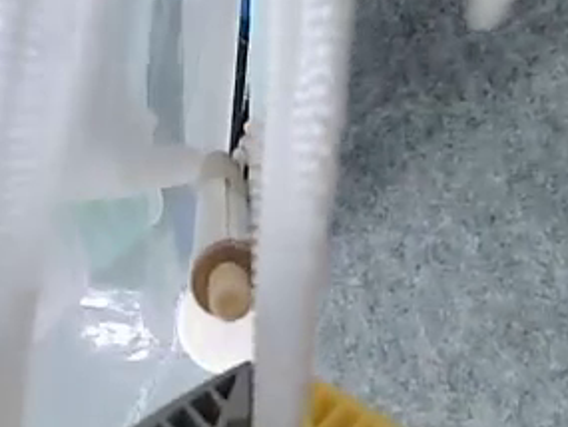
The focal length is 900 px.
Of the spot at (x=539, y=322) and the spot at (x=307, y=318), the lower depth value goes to the spot at (x=307, y=318).
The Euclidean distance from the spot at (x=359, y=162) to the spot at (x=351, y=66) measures 3 cm.
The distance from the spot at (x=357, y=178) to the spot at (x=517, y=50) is 6 cm.
